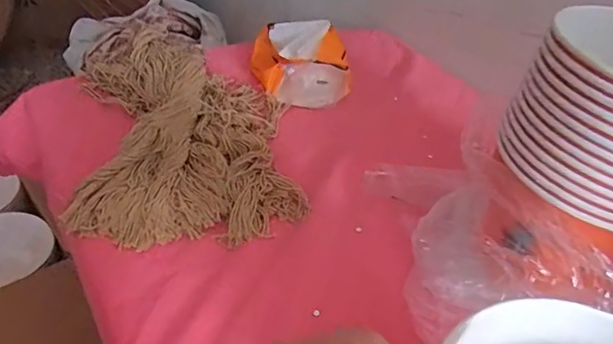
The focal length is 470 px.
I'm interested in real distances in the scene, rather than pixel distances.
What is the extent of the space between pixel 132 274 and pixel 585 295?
0.352 meters

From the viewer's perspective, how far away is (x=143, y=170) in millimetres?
463

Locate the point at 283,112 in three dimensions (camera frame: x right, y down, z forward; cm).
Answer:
(-3.0, -7.8, 61.1)

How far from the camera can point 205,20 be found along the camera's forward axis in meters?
1.150

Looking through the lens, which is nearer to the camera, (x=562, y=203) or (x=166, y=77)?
(x=562, y=203)

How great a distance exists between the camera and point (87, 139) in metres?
0.640

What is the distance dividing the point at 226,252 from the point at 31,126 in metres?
0.354

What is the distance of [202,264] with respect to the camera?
0.415 metres

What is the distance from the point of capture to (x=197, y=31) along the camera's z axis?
1.152 metres

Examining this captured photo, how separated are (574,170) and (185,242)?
0.322m

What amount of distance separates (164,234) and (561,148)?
1.098 ft

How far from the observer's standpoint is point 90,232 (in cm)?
42.5

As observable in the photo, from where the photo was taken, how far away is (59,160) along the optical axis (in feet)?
2.063

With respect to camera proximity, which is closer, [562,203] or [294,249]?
[562,203]

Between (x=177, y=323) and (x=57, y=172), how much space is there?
1.209 feet

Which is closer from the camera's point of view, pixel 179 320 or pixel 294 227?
pixel 179 320

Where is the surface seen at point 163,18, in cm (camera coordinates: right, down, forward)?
(-34.6, -37.3, 114.1)

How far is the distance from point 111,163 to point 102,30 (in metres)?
0.912

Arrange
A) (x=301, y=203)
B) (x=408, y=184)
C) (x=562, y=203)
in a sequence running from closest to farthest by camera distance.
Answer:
(x=562, y=203) → (x=301, y=203) → (x=408, y=184)

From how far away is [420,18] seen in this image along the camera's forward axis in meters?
0.810

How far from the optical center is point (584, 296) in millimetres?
336

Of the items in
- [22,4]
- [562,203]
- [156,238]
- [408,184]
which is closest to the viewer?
[562,203]

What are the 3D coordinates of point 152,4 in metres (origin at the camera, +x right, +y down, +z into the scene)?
(-0.384, -0.418, 1.174)
